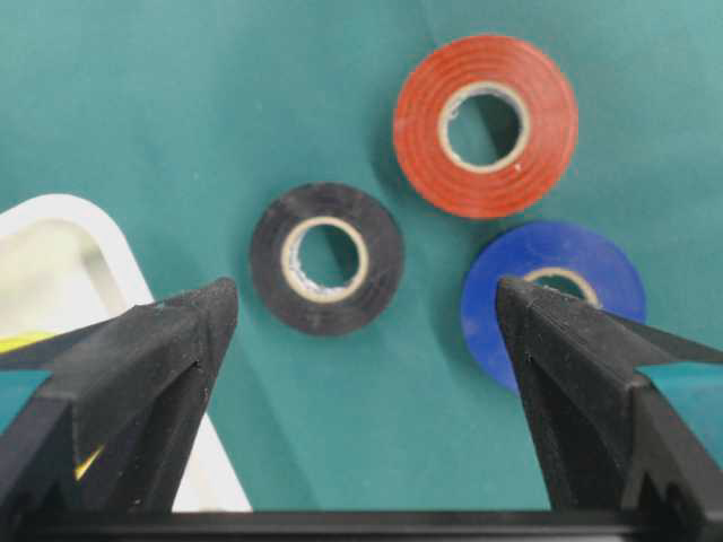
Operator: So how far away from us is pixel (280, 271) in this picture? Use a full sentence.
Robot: By my estimate, pixel (280, 271) is 31.9 cm from the camera.
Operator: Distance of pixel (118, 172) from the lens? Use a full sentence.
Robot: By my estimate, pixel (118, 172) is 34.3 cm from the camera.
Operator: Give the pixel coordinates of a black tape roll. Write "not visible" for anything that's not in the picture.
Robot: (271, 262)
